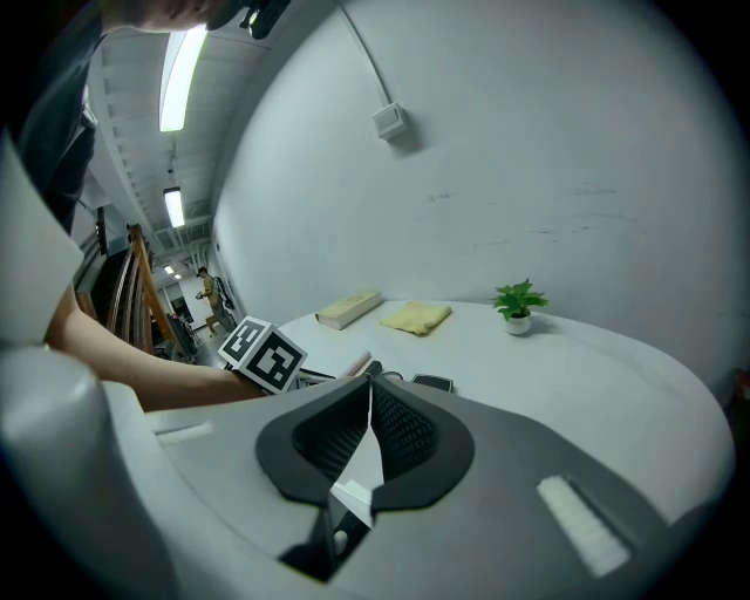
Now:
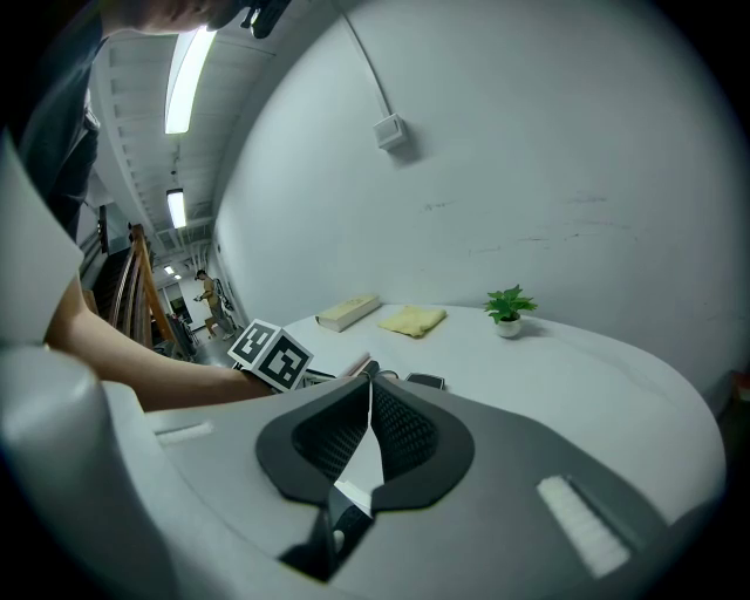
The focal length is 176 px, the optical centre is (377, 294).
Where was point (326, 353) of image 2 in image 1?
[325, 352]
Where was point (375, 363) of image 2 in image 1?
[378, 364]
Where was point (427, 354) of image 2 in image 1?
[432, 353]
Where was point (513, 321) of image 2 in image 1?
[523, 318]
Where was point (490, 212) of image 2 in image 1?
[496, 203]
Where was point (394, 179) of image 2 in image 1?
[395, 170]
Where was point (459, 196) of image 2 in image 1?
[464, 186]
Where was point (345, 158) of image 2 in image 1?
[343, 150]
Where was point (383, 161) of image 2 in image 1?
[383, 151]
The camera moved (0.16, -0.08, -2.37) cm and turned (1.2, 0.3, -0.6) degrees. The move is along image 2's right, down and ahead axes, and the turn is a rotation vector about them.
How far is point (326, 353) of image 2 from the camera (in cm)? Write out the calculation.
Same point in image 1: (325, 352)
Lens distortion: small
Without the rotation = (325, 352) rotated by (-1.2, -0.3, 0.6) degrees = (323, 356)
Shift in x = 323 − 326 = -3 px, too small to triangulate
Estimated depth ≈ 46.9 cm
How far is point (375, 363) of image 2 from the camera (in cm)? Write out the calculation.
Same point in image 1: (378, 364)
Lens distortion: small
Without the rotation = (378, 364) rotated by (-1.2, -0.3, 0.6) degrees = (376, 368)
Shift in y = 368 − 363 = 5 px, too small to triangulate
Estimated depth ≈ 35.2 cm
